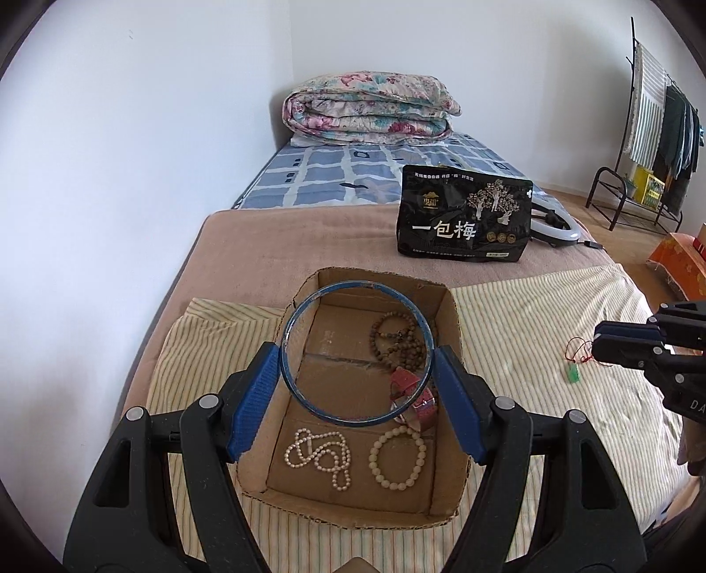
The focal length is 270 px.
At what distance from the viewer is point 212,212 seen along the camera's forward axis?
1.832 ft

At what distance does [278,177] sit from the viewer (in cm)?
79.4

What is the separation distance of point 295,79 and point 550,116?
1.69 m

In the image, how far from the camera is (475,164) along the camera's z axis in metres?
0.93

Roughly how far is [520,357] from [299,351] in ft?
0.92

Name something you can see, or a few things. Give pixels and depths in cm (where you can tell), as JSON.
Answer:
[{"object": "cardboard box", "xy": [450, 318], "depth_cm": 28.9}, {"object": "pearl string", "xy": [320, 456]}, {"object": "bangle", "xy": [356, 353]}, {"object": "pale bead bracelet", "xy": [397, 456]}, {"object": "red cord", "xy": [586, 359]}, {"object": "red watch strap", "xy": [408, 388]}]

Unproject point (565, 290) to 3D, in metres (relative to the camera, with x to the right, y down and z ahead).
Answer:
(0.381, 0.023, 0.380)

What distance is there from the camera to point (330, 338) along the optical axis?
0.32m

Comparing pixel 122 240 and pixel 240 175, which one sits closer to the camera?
pixel 122 240

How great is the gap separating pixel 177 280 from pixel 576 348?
0.67 metres

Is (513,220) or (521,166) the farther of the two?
(521,166)

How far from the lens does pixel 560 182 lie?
1.58 meters

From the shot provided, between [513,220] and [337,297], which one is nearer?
[337,297]

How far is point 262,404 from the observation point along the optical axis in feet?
0.29

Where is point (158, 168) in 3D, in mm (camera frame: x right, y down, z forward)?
(-327, -184, 342)

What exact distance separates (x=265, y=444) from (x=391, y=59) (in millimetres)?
1682

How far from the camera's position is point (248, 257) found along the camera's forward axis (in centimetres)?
45.4

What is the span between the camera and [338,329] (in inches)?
13.01
